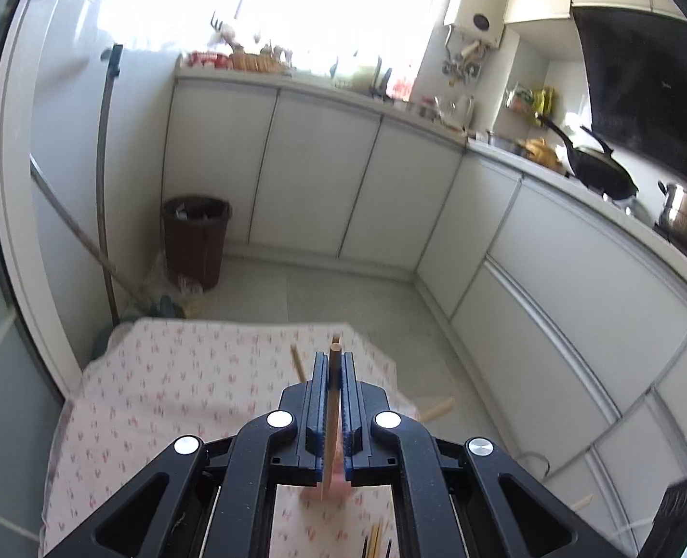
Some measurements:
Checking: how far is point [510, 356] from my camera right now, in cm? Tell me briefly.
About 80.7 cm from the camera.
Tell me the distance from the viewpoint to point [102, 421]. Report lengths in cm. Answer in a sentence.
I'd estimate 29.7 cm.
Please tell me the depth of point [500, 132] as seen from the camera. Report lengths in cm. Tell me briefly.
Somewhere near 131.4 cm.
What is the distance between the camera and point [234, 117], in cm? Answer in a sentence.
The camera is 91.3 cm from point [234, 117].
How far away from the viewer does point [351, 82] sit, in cm? Tell me briefly.
127.3 cm from the camera.
